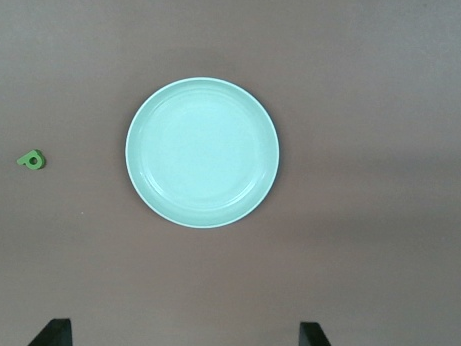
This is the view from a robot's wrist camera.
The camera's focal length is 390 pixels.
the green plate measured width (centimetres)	20
